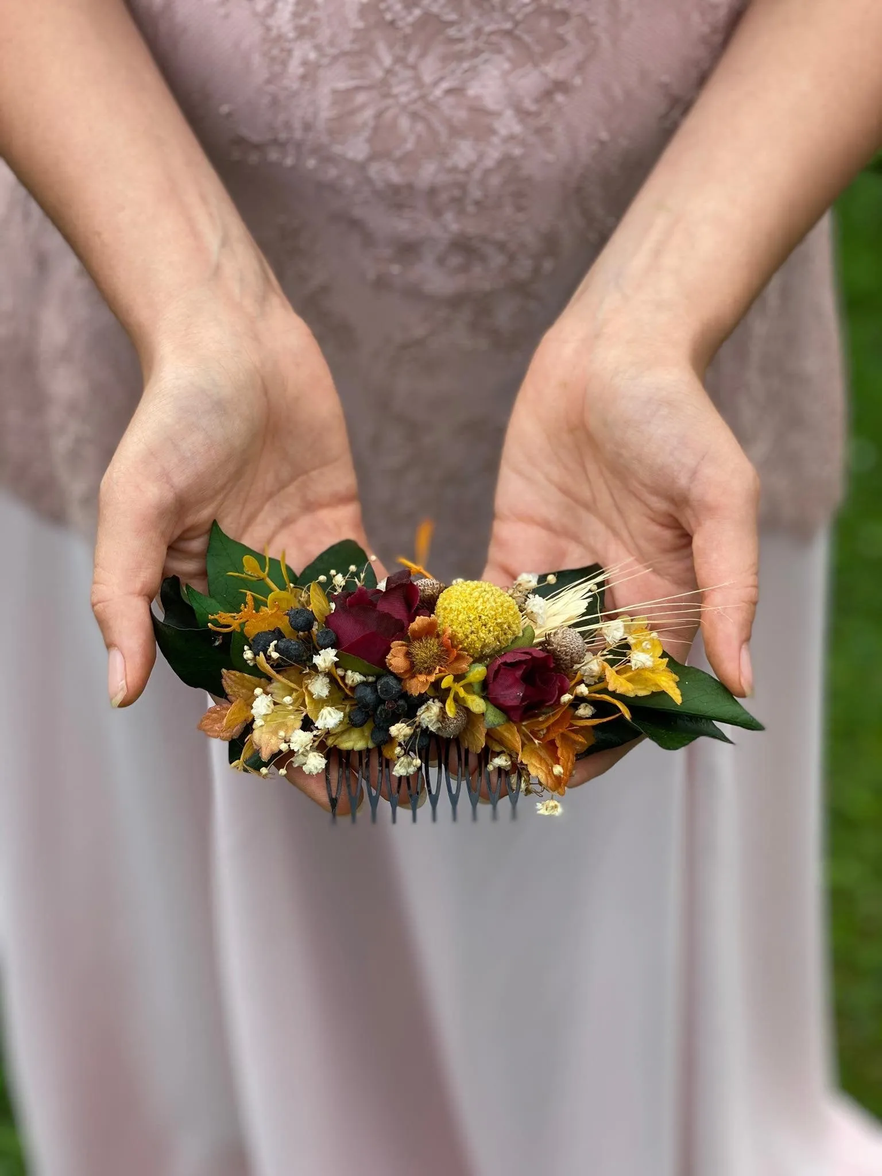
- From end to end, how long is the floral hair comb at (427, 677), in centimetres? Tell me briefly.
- Roughly 16.5 cm.
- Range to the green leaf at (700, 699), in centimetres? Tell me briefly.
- Estimated at 46.3 cm.
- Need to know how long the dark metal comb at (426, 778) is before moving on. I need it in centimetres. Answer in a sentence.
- It's 5.4 cm long.
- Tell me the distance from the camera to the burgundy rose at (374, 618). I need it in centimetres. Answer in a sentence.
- That's 46.7 cm.
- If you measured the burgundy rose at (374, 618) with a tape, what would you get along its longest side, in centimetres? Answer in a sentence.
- It comes to about 2.7 cm.
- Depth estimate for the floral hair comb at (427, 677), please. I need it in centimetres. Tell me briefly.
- Depth: 46.5 cm.
